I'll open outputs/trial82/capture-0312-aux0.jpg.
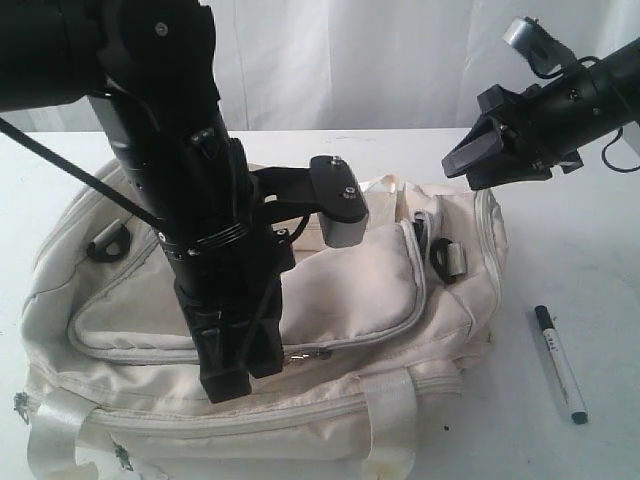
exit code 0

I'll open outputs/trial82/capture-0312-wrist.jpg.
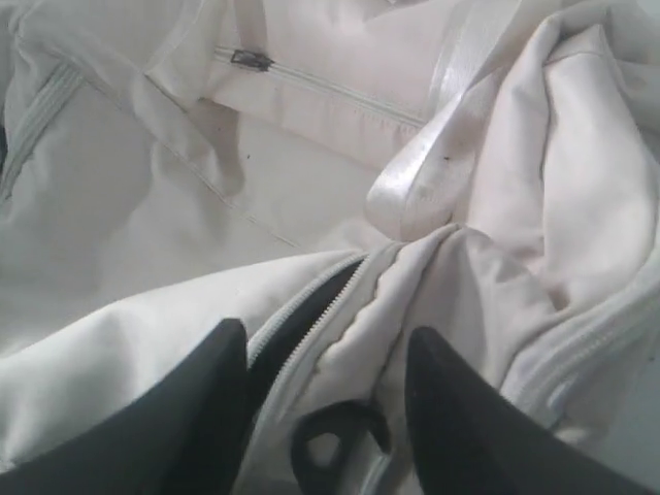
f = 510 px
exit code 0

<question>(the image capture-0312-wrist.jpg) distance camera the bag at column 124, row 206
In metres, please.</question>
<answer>Approx. 0.38 m</answer>
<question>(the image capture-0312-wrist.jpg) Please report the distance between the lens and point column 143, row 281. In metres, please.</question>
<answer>Approx. 0.35 m</answer>
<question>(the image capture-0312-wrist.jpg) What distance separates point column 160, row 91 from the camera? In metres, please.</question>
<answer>Approx. 0.38 m</answer>
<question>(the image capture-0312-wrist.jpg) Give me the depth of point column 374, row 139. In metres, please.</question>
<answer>Approx. 0.31 m</answer>
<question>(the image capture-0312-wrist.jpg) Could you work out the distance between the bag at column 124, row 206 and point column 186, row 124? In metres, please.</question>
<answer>Approx. 0.08 m</answer>
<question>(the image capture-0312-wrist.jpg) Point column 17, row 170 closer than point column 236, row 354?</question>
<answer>No</answer>
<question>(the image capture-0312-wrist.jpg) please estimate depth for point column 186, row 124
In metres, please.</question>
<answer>Approx. 0.38 m</answer>
